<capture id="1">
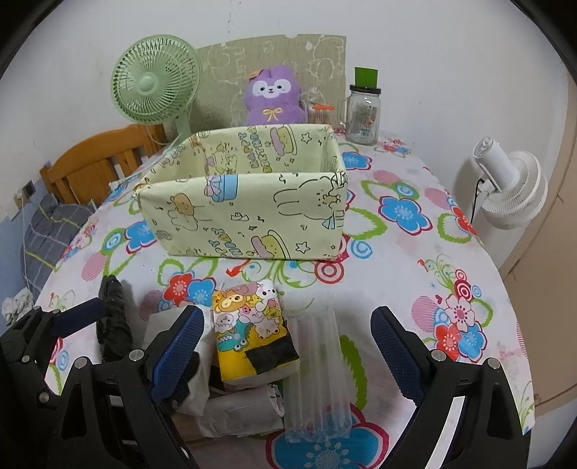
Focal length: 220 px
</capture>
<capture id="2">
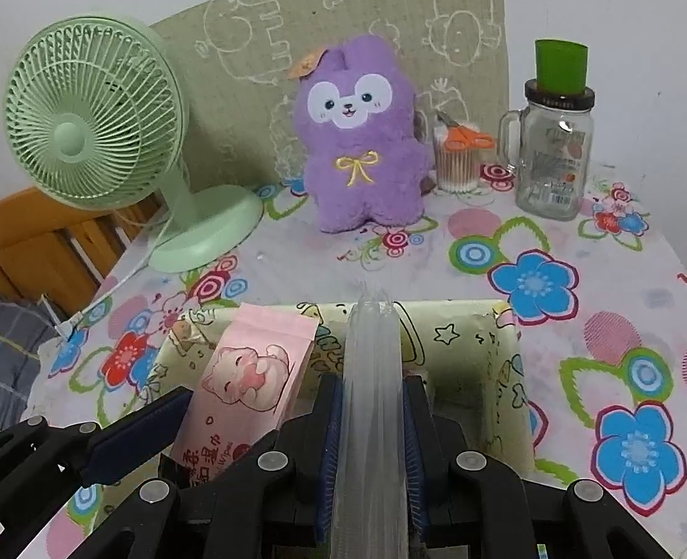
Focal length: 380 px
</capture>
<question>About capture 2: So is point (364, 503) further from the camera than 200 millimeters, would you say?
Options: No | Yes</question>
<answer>No</answer>
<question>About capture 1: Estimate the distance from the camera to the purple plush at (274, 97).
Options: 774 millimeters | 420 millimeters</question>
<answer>420 millimeters</answer>
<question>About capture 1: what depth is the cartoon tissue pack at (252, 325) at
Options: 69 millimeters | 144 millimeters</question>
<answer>144 millimeters</answer>
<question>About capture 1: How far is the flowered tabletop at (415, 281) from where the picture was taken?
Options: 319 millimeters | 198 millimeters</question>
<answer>198 millimeters</answer>
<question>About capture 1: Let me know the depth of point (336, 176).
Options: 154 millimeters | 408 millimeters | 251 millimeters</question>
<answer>154 millimeters</answer>
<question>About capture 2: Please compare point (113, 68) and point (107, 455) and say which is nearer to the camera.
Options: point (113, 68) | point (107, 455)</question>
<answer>point (107, 455)</answer>
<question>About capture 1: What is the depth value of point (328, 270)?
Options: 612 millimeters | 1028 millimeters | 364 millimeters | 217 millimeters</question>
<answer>217 millimeters</answer>
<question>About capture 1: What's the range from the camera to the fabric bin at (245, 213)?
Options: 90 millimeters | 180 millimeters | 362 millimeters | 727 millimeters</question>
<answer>180 millimeters</answer>
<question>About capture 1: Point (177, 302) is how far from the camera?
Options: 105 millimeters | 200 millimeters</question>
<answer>200 millimeters</answer>
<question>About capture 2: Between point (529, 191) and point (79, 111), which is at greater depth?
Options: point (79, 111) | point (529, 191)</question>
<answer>point (529, 191)</answer>
